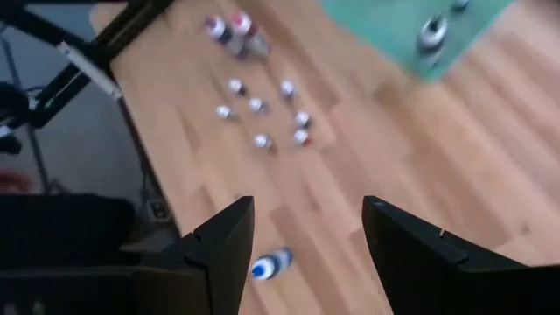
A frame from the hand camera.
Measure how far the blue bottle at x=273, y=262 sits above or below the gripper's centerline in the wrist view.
22.5 centimetres down
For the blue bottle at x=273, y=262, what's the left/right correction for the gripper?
2.3 centimetres left
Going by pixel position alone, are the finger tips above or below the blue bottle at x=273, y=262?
above
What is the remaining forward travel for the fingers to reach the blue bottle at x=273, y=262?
23.0 centimetres
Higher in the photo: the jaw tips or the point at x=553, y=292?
the jaw tips
